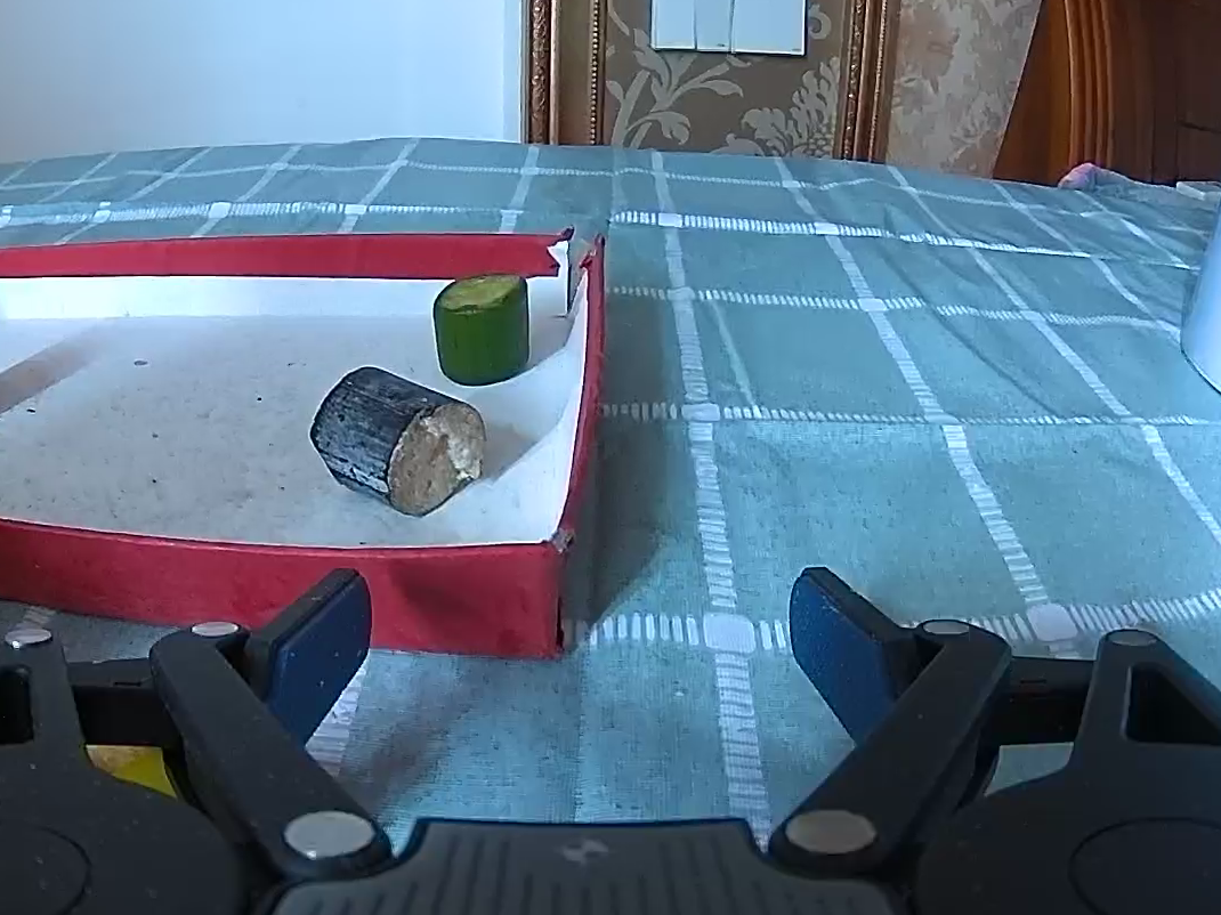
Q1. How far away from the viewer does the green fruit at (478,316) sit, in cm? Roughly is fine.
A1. about 28 cm

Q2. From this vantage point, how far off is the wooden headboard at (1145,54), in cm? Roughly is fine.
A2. about 89 cm

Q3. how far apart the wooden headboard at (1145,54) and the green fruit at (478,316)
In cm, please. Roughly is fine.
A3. about 107 cm

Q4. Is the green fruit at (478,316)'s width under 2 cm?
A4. no

